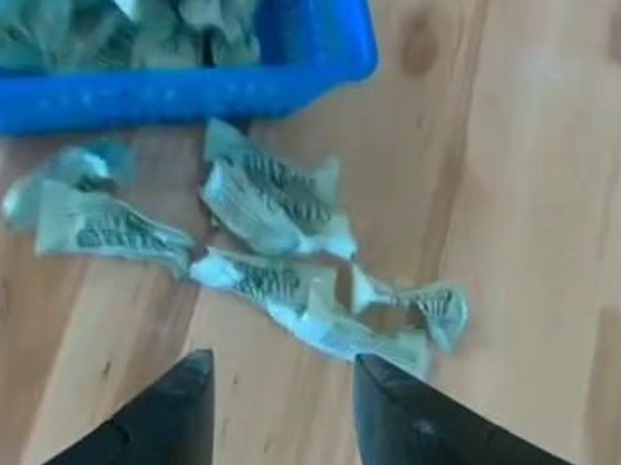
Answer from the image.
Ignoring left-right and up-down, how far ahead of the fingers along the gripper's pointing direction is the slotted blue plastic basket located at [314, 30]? Close to 124 mm.
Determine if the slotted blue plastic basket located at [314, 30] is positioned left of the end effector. No
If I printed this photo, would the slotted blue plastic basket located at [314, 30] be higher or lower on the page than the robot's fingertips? The slotted blue plastic basket located at [314, 30] is higher in the photo.
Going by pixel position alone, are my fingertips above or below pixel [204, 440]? In the camera image, the fingertips are above pixel [204, 440].
